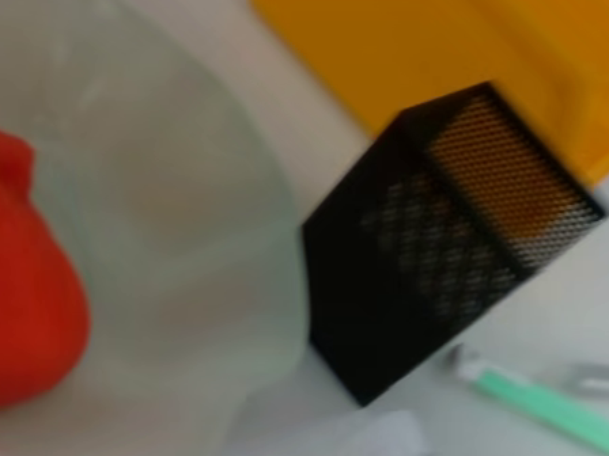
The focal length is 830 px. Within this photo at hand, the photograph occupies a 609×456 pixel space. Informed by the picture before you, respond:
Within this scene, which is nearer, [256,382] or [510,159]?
[256,382]

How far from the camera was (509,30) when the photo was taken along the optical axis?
376 millimetres

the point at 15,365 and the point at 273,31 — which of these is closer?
the point at 15,365

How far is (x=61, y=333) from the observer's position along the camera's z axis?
0.238m

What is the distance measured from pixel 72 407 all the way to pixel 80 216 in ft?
0.267

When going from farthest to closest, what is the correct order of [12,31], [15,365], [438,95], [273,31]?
[273,31] → [438,95] → [12,31] → [15,365]

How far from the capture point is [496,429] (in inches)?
14.66

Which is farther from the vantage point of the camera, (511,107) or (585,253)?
(585,253)

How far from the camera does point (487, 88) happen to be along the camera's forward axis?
33.7 centimetres

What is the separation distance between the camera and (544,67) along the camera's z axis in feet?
1.216

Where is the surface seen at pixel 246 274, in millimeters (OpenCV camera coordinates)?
(-22, 18, 313)

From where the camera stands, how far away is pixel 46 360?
23.6cm

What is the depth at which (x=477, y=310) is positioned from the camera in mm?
291

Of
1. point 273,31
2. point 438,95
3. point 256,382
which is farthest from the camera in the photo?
point 273,31

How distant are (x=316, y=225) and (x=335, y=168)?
4.27 inches

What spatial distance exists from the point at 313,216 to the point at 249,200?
0.027 meters

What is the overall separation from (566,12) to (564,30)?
0.010 m

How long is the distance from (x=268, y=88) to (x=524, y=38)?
0.445 ft

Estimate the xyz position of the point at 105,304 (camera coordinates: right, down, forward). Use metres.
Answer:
(-0.073, 0.028, 0.308)

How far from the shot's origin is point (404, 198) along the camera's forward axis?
295 mm

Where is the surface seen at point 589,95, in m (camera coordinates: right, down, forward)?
(0.125, -0.058, 0.361)

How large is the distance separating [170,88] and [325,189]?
10.5 centimetres

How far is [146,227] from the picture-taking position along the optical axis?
1.096ft
